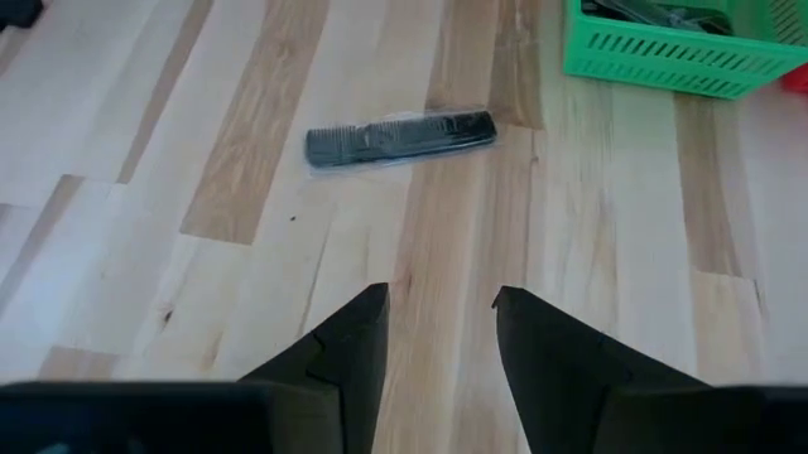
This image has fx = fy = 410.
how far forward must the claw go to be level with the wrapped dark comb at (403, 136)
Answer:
about 18.4 centimetres
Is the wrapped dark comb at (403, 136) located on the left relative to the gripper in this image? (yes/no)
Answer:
yes
